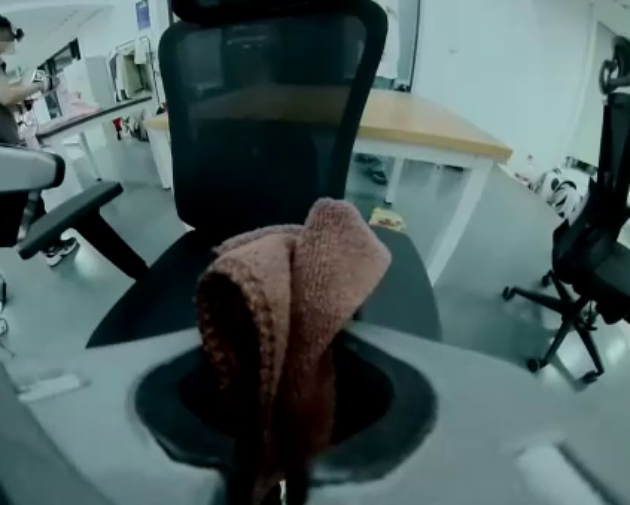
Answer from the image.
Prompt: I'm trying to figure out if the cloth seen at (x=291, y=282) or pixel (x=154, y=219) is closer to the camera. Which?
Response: The cloth seen at (x=291, y=282)

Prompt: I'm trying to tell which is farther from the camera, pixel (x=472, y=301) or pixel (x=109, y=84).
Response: Pixel (x=109, y=84)

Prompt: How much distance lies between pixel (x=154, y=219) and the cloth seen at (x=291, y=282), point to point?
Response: 163.0 centimeters

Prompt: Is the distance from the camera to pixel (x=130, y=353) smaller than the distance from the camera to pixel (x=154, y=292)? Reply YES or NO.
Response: YES

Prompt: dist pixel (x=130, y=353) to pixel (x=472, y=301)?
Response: 128.2 centimeters

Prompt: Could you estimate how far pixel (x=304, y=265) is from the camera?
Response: 8.1 centimeters

